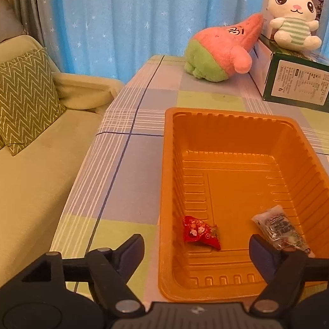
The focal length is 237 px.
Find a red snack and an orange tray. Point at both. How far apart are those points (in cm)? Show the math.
Red snack: at (200, 233), depth ~ 25.4 cm
Orange tray: at (169, 183), depth ~ 24.4 cm
Offset across the image ~ 6.3 cm
Depth offset = 25.4 - 24.4 = 1.0 cm
Total distance = sqrt(offset across the image**2 + depth offset**2) = sqrt(6.3**2 + 1.0**2) = 6.4 cm
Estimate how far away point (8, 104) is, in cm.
70.1
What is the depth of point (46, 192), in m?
0.696
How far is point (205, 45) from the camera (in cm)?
50.5
